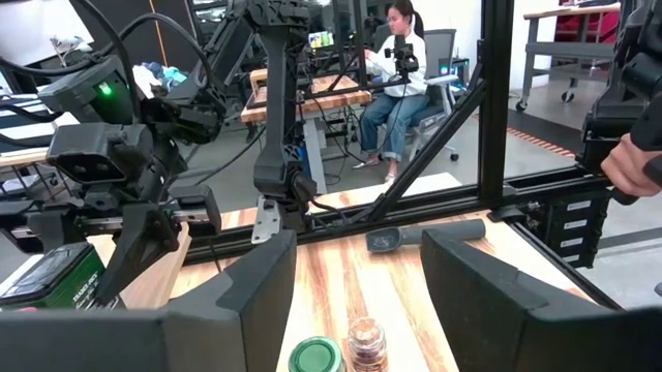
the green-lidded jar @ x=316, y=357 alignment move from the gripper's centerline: 2.5 centimetres left, 17.1 centimetres down
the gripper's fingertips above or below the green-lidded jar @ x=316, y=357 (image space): above
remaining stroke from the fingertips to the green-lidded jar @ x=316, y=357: 11.6 centimetres
